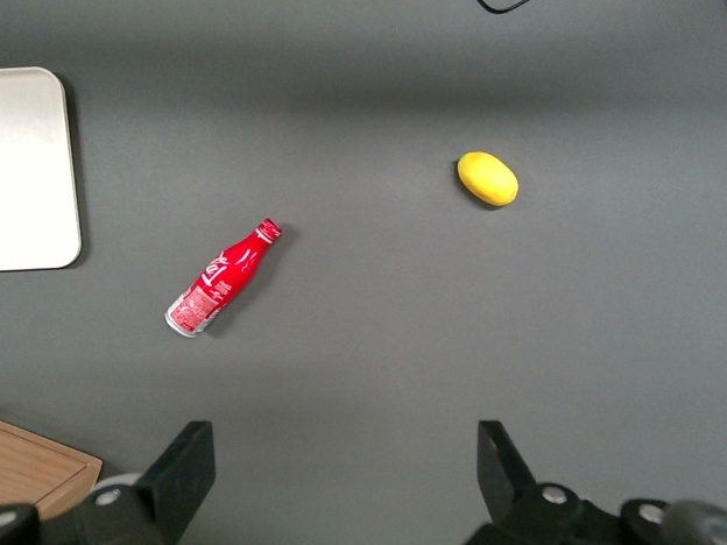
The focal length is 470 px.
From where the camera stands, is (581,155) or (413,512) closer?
(581,155)

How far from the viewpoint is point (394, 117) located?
57.2 centimetres

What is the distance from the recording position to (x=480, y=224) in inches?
22.97

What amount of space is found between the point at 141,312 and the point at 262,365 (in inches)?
6.59

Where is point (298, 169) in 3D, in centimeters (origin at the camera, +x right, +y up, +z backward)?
(-8.1, 12.9, -57.8)

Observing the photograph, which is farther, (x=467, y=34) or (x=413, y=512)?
(x=413, y=512)

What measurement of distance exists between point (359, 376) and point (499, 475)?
0.50 m

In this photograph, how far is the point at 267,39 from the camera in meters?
0.56

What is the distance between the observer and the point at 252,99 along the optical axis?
1.864ft

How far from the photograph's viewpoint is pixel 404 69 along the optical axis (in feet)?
1.85

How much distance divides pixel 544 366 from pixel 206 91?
0.55 metres

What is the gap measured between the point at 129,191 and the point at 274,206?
0.587 ft

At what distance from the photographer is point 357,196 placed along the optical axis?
58.2cm

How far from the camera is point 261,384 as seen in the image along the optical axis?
0.61 m

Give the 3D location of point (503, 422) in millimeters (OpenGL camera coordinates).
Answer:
(193, -206, -635)

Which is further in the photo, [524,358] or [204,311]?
[524,358]

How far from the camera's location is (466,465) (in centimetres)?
64.1

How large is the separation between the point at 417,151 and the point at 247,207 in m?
0.22

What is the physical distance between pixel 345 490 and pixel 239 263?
344 millimetres

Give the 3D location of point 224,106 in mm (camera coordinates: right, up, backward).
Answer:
(-170, 203, -569)

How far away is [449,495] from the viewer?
2.090ft
